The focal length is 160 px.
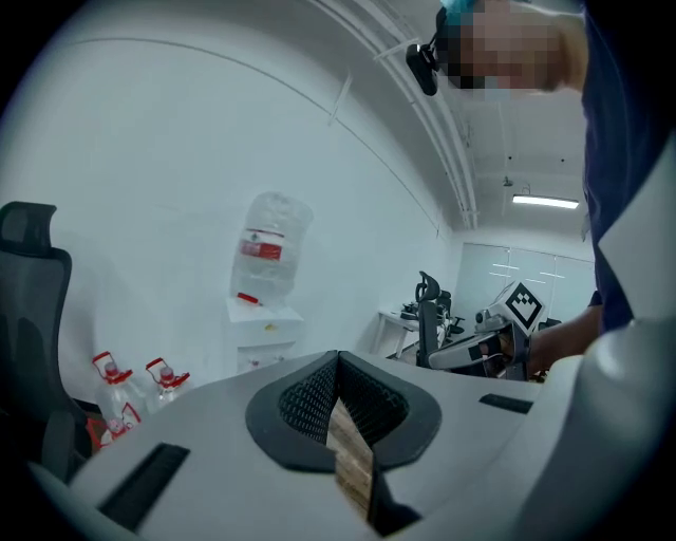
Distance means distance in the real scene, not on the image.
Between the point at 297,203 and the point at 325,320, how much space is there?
834 millimetres

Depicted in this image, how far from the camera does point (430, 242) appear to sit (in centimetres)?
234.9

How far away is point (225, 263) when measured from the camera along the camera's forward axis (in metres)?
0.663

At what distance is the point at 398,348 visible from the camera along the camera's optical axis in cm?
208.2

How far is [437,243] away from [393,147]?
1.923m

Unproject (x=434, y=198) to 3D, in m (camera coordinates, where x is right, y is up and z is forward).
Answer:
(1.632, 1.270, 2.311)

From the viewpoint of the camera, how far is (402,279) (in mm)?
1846

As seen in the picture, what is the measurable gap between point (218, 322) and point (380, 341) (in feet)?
5.140

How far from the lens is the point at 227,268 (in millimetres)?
673

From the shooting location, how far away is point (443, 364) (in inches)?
7.31

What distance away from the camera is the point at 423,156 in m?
1.877

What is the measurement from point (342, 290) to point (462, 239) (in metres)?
3.708

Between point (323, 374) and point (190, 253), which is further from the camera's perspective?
point (190, 253)

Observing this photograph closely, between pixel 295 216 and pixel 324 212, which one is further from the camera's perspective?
pixel 324 212

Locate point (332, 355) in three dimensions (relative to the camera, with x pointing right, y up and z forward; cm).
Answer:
(-0.4, -5.6, 10.0)

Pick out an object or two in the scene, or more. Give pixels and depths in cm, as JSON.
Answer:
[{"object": "upturned bottle", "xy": [268, 248], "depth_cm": 55.6}]

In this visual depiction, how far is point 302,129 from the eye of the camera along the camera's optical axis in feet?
2.540

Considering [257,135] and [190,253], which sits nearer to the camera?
[190,253]
